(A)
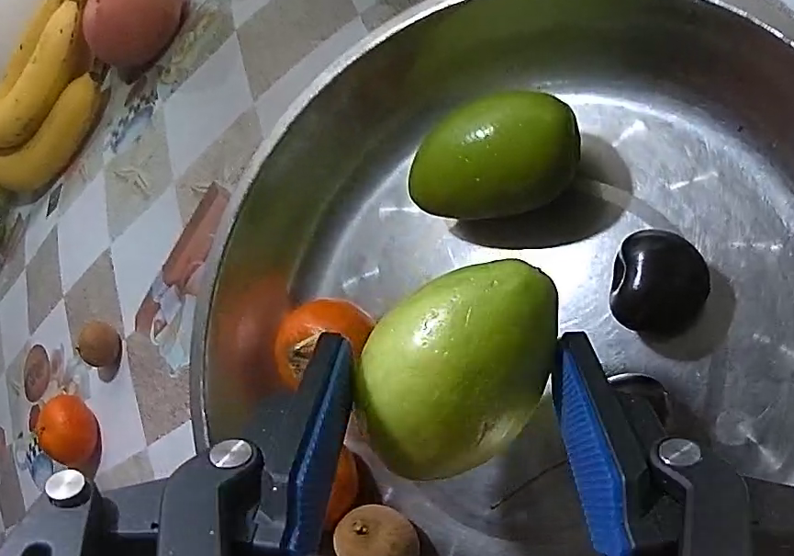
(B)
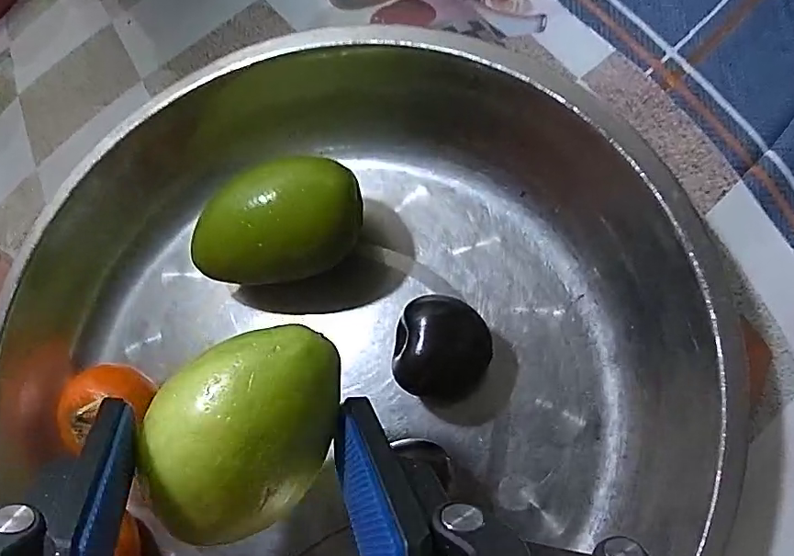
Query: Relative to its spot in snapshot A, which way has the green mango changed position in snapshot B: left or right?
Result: left
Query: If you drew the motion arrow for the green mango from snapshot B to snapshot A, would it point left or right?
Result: right
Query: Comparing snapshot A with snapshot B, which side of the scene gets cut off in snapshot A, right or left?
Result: right
